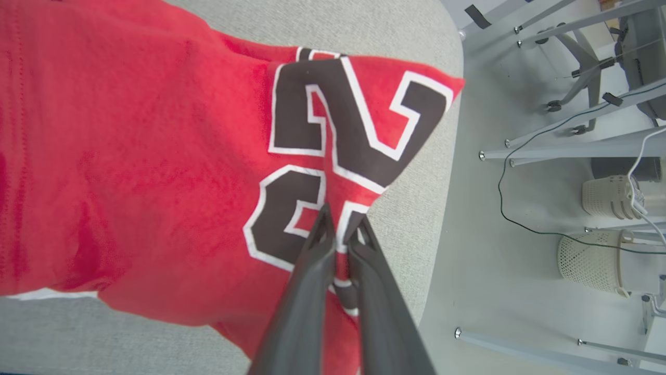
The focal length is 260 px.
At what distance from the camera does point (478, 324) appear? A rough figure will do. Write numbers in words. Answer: nine hundred seventy-six millimetres
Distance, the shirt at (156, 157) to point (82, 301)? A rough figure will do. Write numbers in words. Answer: one hundred fifteen millimetres
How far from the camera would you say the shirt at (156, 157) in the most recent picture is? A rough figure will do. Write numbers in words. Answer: one hundred nineteen millimetres
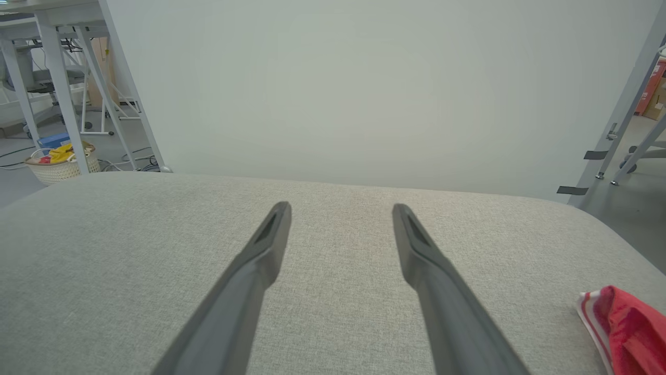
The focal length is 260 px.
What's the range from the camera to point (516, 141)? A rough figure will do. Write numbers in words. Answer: five hundred fifty-three millimetres
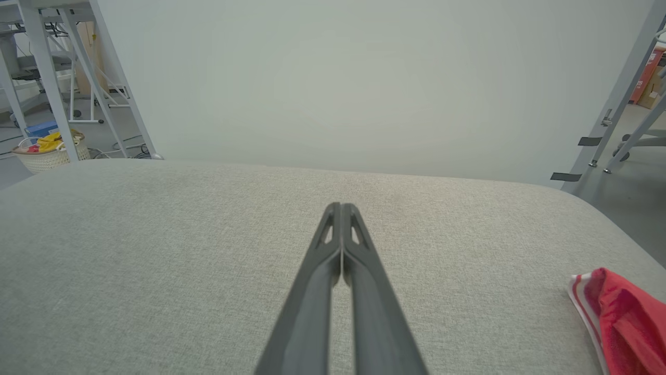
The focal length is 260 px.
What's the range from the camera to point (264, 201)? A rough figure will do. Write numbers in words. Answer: three hundred sixty-eight millimetres
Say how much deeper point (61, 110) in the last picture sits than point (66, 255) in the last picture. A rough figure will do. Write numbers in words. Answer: six hundred eighty-seven millimetres
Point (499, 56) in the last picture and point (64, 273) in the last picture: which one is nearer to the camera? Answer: point (64, 273) in the last picture
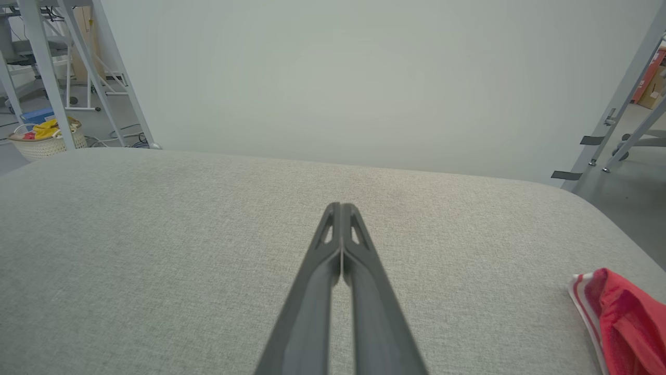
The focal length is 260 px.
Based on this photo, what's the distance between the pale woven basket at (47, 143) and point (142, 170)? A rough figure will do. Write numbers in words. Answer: one thousand two hundred fifty-one millimetres
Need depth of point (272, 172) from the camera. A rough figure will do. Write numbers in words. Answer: four hundred twenty-seven millimetres
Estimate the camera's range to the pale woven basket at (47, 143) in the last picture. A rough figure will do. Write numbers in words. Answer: one thousand one hundred thirty-two millimetres
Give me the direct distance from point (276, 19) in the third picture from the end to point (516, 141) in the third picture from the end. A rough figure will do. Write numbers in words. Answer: five hundred eighty-five millimetres
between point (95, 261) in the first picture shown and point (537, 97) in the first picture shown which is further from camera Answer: point (537, 97) in the first picture shown
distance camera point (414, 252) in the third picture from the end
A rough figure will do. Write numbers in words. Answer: eighty-one millimetres
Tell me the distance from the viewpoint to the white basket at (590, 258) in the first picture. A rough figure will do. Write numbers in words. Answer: one thousand one hundred forty-four millimetres
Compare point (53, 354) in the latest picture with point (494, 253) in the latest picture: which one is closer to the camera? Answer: point (53, 354) in the latest picture
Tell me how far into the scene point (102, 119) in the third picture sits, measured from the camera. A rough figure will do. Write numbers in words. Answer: two thousand sixty-six millimetres
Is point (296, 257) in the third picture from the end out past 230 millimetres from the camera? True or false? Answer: true
